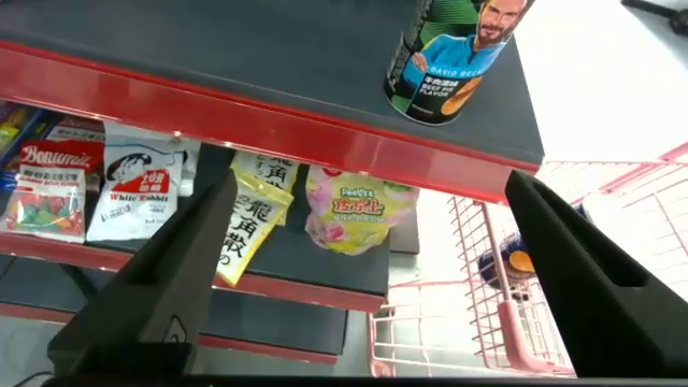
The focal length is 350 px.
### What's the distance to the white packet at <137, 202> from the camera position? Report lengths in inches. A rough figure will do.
23 inches

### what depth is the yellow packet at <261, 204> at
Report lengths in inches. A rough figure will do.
25 inches

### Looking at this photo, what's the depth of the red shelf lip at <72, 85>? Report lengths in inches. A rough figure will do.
9 inches

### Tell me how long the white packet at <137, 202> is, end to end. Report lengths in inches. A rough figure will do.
7 inches

